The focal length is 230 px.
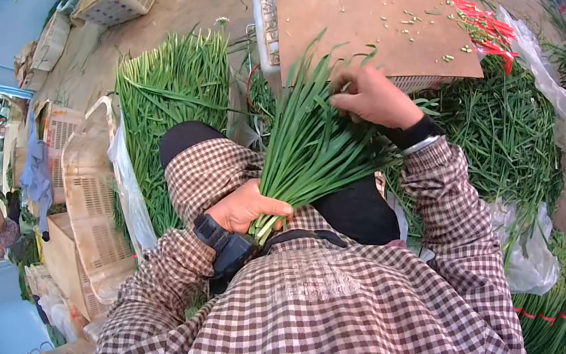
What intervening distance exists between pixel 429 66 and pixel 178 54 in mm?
593

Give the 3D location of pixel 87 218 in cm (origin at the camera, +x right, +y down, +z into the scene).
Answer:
(-88.0, 17.8, 75.7)

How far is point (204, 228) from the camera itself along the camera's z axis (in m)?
0.317

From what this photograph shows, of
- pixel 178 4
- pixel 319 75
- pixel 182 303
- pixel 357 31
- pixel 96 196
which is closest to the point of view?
pixel 182 303

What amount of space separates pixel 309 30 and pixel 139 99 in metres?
0.454

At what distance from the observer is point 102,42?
1081 mm

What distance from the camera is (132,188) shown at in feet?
1.660

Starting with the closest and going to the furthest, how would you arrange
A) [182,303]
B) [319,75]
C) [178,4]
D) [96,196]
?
1. [182,303]
2. [319,75]
3. [96,196]
4. [178,4]

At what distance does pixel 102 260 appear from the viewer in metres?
0.765

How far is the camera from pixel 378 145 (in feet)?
1.099

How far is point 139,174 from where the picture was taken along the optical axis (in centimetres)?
56.7

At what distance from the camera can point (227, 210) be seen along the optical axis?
32.1cm

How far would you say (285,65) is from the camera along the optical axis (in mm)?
435

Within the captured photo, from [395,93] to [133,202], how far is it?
58.9cm

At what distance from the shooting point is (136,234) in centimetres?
49.3

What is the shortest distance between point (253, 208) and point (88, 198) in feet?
3.184

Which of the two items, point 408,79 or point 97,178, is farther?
point 97,178

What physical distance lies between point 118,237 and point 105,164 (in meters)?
0.353

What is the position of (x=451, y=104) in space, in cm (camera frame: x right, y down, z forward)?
(47.4, -21.2, 51.6)

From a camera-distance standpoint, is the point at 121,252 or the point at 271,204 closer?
the point at 271,204

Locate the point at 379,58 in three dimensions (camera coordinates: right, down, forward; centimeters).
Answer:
(18.9, -23.8, 39.5)

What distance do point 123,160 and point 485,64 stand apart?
113.3 cm
